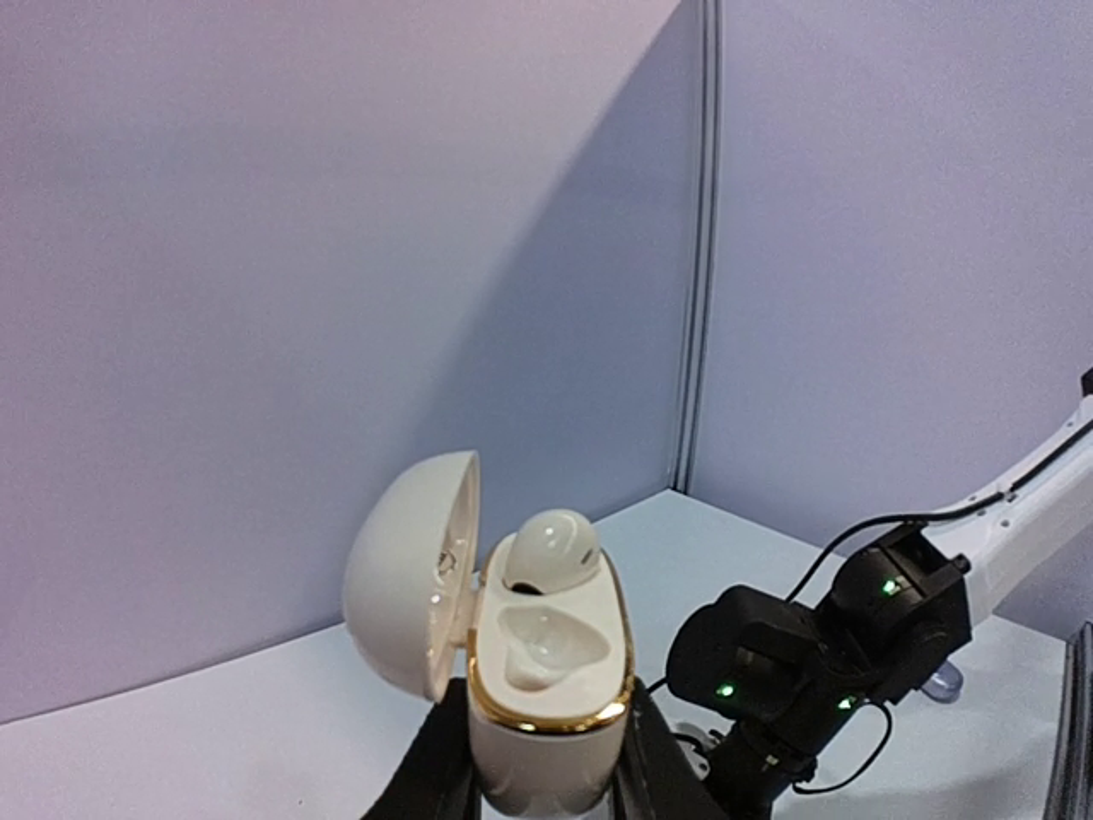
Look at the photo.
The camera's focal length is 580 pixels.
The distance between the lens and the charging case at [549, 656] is 7.0 centimetres.
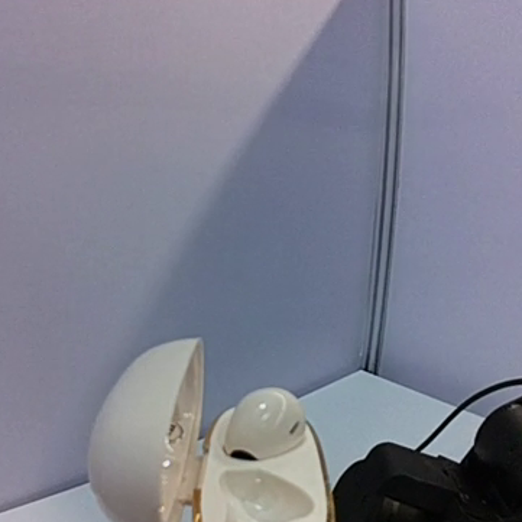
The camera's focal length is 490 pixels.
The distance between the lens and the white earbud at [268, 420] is 8.5 centimetres.
